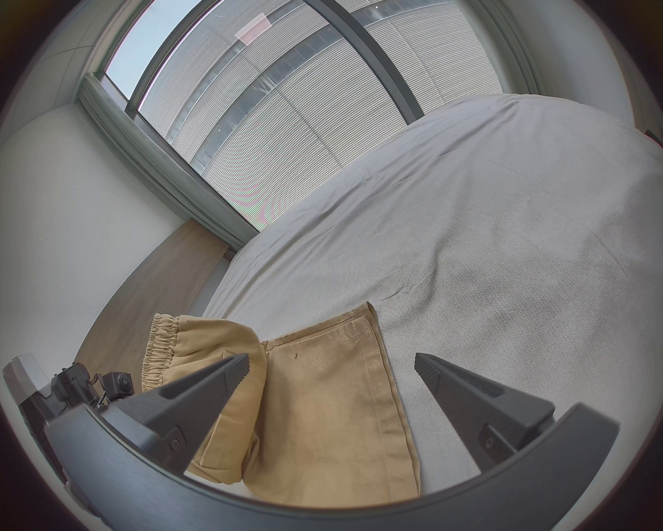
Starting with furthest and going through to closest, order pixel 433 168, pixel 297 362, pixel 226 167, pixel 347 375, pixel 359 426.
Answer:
pixel 226 167, pixel 433 168, pixel 297 362, pixel 347 375, pixel 359 426

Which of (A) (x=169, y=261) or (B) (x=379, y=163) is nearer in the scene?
(B) (x=379, y=163)

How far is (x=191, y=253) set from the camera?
1.048m

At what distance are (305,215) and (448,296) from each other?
678 mm

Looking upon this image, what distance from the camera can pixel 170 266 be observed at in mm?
887

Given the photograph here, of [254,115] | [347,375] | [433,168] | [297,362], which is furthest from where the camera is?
[254,115]

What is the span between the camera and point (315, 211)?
0.696m

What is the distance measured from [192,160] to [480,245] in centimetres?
167.0

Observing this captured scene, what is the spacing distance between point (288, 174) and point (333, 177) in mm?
371

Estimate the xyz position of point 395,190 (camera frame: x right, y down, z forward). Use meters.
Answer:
(0.156, -0.181, 0.399)

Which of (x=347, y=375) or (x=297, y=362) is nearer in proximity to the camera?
(x=347, y=375)

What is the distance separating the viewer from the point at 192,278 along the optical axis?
97.7cm

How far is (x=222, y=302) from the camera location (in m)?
0.738

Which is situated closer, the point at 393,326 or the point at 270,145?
the point at 393,326

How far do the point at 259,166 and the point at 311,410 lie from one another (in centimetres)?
133.1

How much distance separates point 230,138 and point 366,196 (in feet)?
3.716

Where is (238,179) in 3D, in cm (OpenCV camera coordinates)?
(-66.7, -62.1, 113.3)

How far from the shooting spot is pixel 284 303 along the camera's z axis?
39.0 centimetres

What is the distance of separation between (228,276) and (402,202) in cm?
105.2

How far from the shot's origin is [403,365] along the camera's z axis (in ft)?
0.531

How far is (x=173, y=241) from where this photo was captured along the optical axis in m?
0.967

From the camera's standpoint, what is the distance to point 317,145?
102.5cm

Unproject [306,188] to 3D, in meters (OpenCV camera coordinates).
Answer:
(-0.171, -0.543, 1.196)
